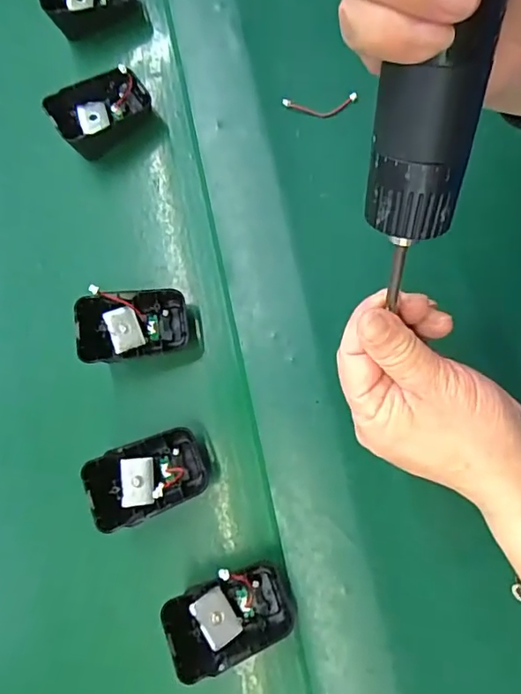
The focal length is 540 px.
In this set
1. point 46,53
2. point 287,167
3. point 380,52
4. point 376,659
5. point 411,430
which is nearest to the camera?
point 380,52

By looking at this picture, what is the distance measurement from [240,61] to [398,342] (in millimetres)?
262

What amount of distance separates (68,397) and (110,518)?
101 millimetres

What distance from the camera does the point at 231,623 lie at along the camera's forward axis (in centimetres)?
33.2

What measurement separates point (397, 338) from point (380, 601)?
181 mm

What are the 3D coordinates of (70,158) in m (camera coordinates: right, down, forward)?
(-0.145, -0.145, 0.405)

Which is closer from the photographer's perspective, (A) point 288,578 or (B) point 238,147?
(A) point 288,578

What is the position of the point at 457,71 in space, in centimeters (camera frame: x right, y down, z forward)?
(6.0, -8.4, 15.7)

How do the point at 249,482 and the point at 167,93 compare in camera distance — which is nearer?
the point at 249,482

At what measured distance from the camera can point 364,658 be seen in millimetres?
329

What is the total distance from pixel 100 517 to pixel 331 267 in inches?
8.23

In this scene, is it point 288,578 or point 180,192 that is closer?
point 288,578

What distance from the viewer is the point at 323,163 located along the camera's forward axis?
0.368 meters

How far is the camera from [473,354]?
349 mm

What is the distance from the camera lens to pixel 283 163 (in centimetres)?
36.6

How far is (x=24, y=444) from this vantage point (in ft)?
1.283

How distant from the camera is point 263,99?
375 mm

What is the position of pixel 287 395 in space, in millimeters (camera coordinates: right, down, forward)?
(18, 30, 353)

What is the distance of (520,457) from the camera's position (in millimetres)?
234

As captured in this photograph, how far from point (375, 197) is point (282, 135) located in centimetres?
19.8

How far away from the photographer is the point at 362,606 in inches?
13.09

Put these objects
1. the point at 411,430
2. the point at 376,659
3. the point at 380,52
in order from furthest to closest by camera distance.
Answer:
the point at 376,659 > the point at 411,430 > the point at 380,52

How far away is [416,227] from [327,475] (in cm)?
19.3
